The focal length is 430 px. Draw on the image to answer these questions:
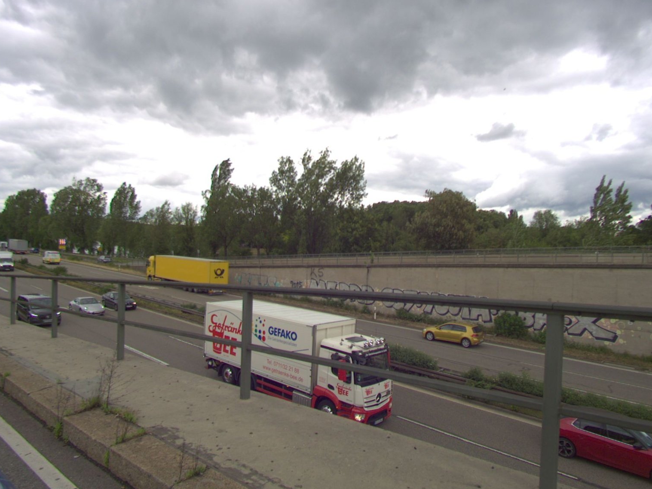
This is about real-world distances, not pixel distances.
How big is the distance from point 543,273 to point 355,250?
993 inches

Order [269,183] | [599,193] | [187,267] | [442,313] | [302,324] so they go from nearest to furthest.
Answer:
1. [302,324]
2. [442,313]
3. [599,193]
4. [187,267]
5. [269,183]

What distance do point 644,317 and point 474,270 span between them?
436 inches

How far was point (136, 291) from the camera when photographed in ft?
171

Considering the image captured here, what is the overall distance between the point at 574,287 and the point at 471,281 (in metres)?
7.19

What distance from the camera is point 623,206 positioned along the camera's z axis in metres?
43.7

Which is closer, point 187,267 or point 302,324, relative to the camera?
point 302,324

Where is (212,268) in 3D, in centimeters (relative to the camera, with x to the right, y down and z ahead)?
(-1300, 265, 4844)

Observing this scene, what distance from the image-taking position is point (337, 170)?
65.5m

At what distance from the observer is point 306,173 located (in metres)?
69.7

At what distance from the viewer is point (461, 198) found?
1822 inches

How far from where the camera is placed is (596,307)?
28.8 metres

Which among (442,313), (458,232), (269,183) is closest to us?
(442,313)

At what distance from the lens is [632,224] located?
4272 cm

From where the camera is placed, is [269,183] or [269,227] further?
[269,183]

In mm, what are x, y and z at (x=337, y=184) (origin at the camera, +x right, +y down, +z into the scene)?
(1688, -8711, 64806)

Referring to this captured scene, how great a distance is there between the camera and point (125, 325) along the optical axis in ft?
104

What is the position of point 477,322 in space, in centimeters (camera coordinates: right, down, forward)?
(1192, 594, 3400)

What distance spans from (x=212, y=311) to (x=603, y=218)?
1392 inches

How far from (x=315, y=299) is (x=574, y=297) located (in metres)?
24.0

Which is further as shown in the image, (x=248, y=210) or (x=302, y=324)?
(x=248, y=210)

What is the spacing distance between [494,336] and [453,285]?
26.4 ft

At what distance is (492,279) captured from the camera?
3324cm
